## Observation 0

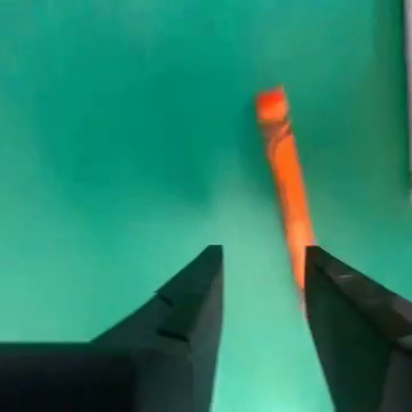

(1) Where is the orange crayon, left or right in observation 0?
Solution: Right
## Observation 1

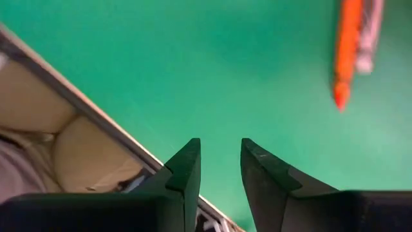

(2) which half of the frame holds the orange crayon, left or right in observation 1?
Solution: Right
